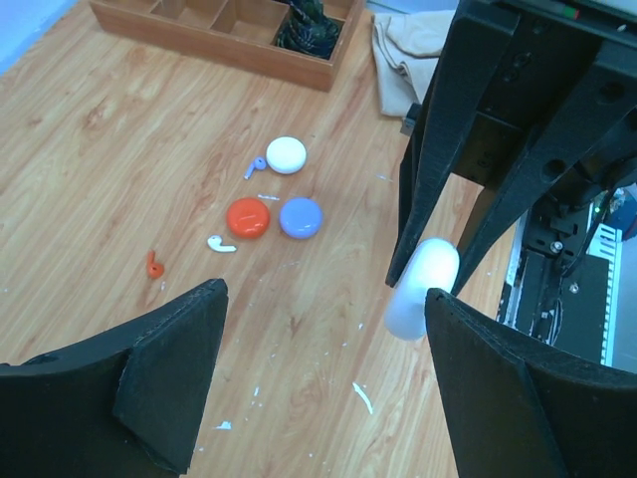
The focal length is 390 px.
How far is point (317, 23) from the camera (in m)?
0.50
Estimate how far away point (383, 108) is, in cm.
52.3
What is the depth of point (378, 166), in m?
0.50
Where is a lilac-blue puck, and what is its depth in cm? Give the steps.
Position in the image: (302, 214)
Opposite edges: (280, 218), (321, 218)
Size in the image = 321 - 280 = 41 px
Real size: about 4.8 cm
Depth = focal length * real size / size in the image = 390 * 4.8 / 41 = 45.7 cm
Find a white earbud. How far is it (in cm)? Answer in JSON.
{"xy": [215, 241], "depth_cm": 43.8}
